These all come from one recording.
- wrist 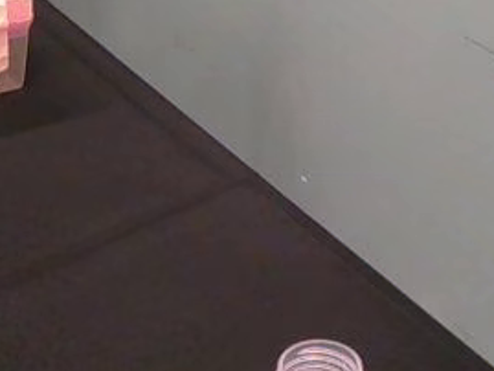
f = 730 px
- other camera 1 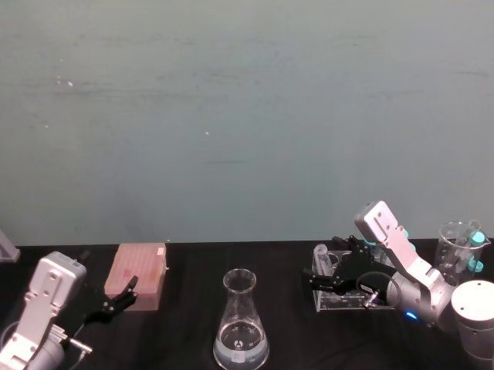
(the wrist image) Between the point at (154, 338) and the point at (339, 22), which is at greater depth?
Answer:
the point at (339, 22)
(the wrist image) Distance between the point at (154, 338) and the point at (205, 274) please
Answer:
0.043 m
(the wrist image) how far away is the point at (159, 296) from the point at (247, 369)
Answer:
0.050 m
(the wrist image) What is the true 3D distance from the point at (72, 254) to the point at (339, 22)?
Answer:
0.532 m
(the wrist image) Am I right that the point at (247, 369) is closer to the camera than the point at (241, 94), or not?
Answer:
yes
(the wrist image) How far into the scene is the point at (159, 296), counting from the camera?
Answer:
0.312 m
